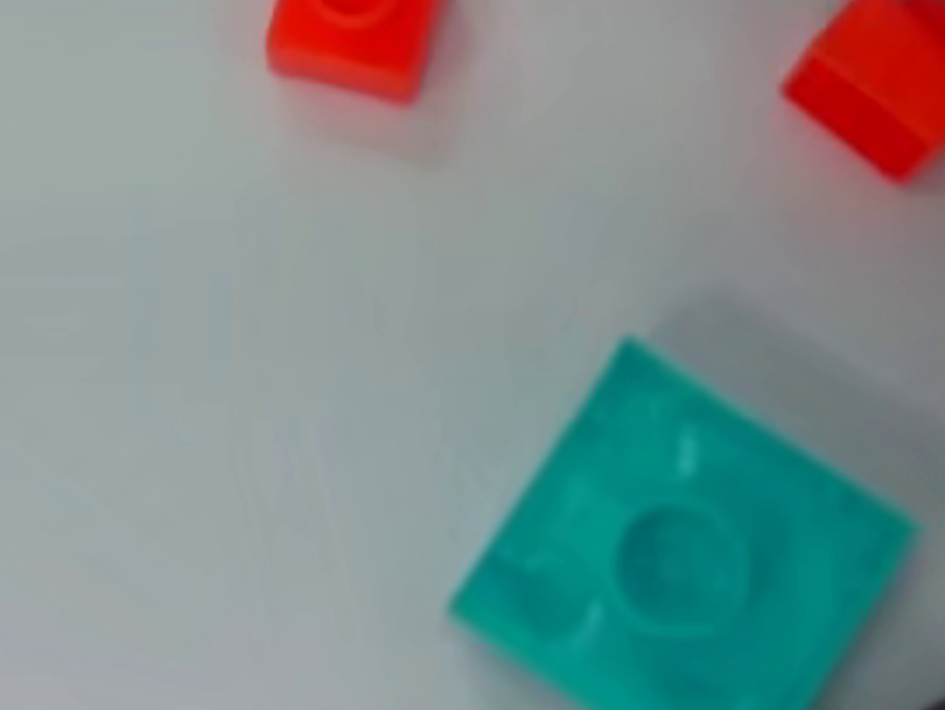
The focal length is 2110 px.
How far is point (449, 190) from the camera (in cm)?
21.9
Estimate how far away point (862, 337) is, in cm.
21.2
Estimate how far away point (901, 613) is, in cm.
20.5
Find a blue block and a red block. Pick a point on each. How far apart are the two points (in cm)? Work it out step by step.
Blue block: pixel (687, 575), depth ≈ 19.7 cm
Red block: pixel (355, 19), depth ≈ 21.5 cm
Gap in the image plane ≈ 6.0 cm
Depth gap = 21.5 − 19.7 = 1.8 cm
Straight-line distance = √(gap in the image plane² + depth gap²) = √(6.0² + 1.8²) = 6.3 cm
